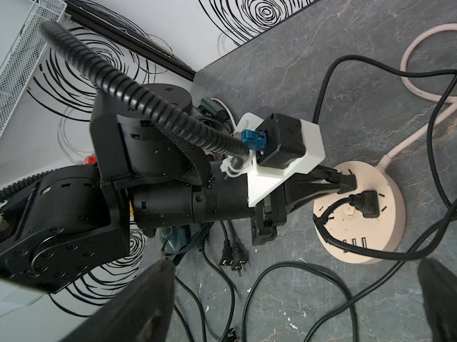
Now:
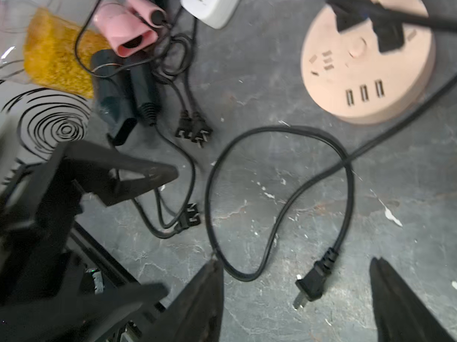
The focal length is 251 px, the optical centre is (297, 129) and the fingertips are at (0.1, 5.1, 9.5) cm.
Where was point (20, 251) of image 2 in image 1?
out of view
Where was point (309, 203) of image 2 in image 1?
[325, 337]
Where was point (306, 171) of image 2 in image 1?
[321, 306]
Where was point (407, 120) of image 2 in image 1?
[390, 271]
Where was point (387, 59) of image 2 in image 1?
[369, 221]
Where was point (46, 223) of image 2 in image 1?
out of view
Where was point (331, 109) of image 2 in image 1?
[335, 254]
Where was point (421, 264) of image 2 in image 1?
out of view
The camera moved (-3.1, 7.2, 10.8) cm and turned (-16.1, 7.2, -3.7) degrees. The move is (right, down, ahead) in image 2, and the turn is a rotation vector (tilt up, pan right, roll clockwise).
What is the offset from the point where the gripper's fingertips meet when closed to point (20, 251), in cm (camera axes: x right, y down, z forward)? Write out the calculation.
Same point in image 1: out of view, so can't triangulate
Depth: about 16.0 cm
Right of the camera: about -17.7 cm
Down from the camera: about 7.3 cm
Offset = (right, down, depth) - fingertips = (-17.7, 7.3, 16.0) - (0.1, 5.1, 9.5) = (-17.8, 2.2, 6.5) cm
Between the fingers? no
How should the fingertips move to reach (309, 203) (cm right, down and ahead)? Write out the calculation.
Same point in image 1: (325, 337)
Lens distortion: small, but non-square pixels can throw off triangulation
Depth: about 24.1 cm
Right of the camera: about 1.2 cm
Down from the camera: about 6.6 cm
Offset = (right, down, depth) - fingertips = (1.2, 6.6, 24.1) - (0.1, 5.1, 9.5) = (1.1, 1.5, 14.6) cm
Between the fingers? no
